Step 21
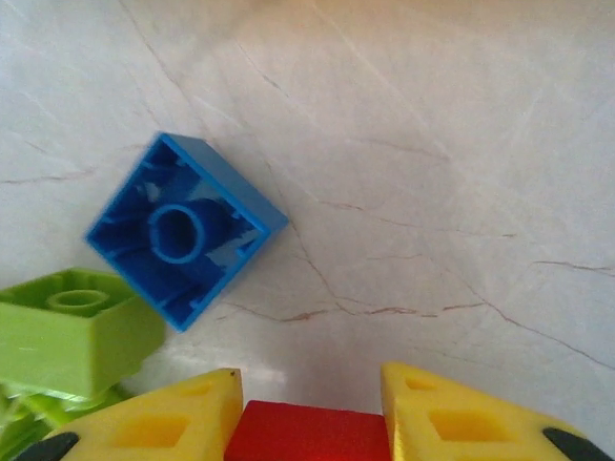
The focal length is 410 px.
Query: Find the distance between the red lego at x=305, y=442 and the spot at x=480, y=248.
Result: roughly 2.3 in
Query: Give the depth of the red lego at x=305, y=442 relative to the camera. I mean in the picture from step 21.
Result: roughly 3.1 in
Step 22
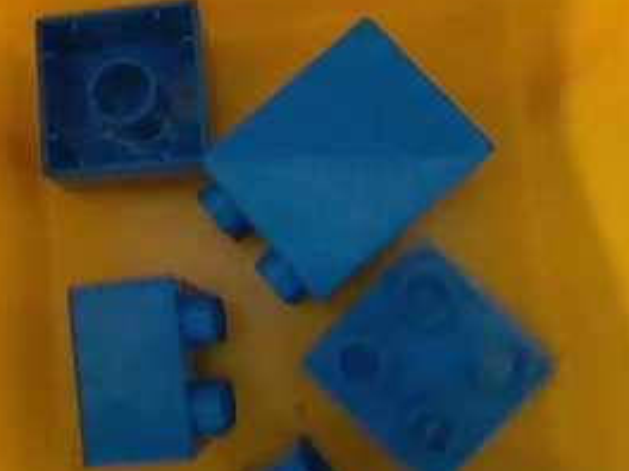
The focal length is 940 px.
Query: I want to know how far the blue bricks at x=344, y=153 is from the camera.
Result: roughly 6.4 in
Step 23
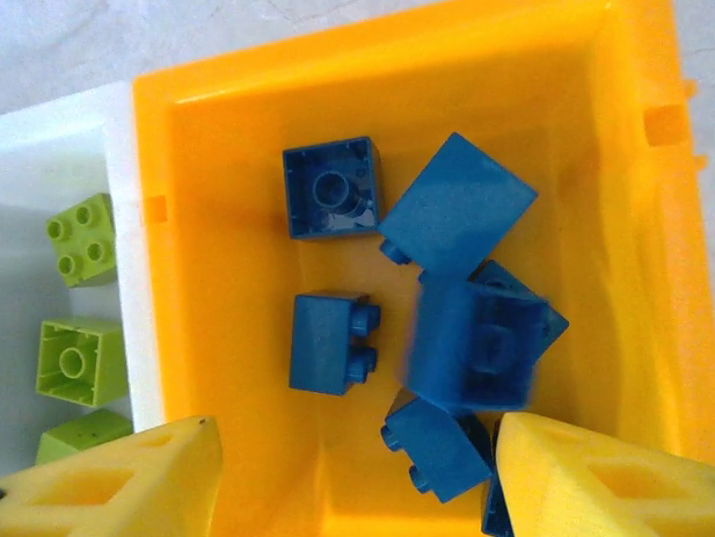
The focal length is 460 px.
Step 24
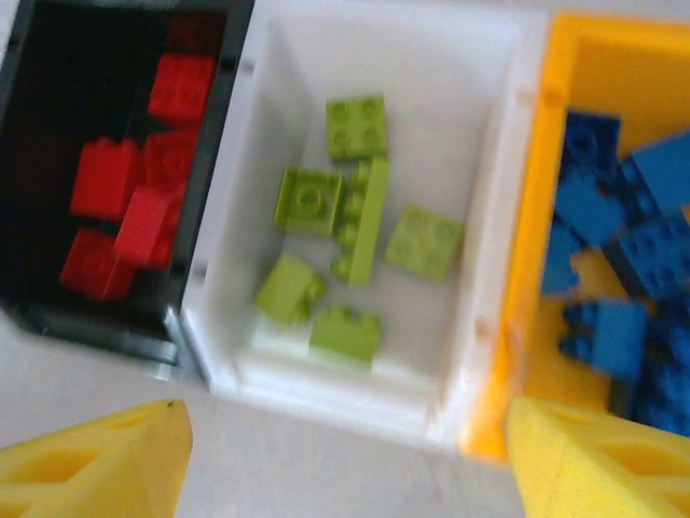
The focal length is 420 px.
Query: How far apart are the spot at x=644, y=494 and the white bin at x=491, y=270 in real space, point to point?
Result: roughly 4.0 in
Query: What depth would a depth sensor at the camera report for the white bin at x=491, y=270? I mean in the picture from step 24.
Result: roughly 6.0 in
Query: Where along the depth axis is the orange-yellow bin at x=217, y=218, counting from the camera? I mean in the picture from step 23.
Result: roughly 5.1 in
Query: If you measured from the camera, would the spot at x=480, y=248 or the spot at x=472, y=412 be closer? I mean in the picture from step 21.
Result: the spot at x=472, y=412
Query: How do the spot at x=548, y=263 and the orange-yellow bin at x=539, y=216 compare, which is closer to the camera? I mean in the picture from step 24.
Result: the orange-yellow bin at x=539, y=216
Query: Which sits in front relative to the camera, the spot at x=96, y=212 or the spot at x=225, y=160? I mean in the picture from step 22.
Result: the spot at x=225, y=160
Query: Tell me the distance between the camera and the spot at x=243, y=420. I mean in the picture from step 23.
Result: roughly 5.3 in
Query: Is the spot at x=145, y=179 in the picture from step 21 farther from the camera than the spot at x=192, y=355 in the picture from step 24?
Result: no
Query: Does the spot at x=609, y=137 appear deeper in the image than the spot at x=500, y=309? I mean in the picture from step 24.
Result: yes
